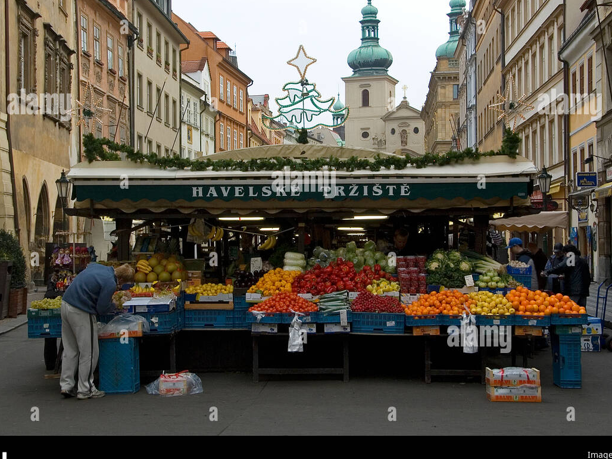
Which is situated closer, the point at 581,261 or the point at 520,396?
the point at 520,396

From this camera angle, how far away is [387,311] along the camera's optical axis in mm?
10986

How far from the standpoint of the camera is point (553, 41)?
40303 millimetres

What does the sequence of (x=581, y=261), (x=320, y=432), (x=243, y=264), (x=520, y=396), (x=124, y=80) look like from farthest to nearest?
1. (x=124, y=80)
2. (x=581, y=261)
3. (x=243, y=264)
4. (x=520, y=396)
5. (x=320, y=432)

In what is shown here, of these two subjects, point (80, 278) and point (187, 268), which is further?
point (187, 268)

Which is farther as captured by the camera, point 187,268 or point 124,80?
point 124,80

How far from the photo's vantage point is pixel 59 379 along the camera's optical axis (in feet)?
37.4

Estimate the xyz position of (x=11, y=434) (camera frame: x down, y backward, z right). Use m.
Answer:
(1.85, -8.34, -2.66)

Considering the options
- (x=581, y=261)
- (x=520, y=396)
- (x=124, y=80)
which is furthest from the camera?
(x=124, y=80)

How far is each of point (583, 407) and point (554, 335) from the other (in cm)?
141

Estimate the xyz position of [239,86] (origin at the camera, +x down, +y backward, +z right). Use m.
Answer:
(-12.16, -77.87, -5.70)

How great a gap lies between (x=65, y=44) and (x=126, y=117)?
11.2 metres

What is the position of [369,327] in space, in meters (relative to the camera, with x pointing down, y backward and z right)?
(1.17, -11.01, 0.77)

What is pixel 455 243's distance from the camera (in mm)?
15405

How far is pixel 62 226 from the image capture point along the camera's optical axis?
3298 cm

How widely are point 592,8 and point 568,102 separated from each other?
20.5 ft

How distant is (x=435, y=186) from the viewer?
12.0 m

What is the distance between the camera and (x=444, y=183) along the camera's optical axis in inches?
470

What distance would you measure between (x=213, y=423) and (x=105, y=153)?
547 cm

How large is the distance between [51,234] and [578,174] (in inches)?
694

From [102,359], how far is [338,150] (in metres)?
5.11

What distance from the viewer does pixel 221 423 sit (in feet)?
28.7

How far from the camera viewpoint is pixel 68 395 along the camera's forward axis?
410 inches
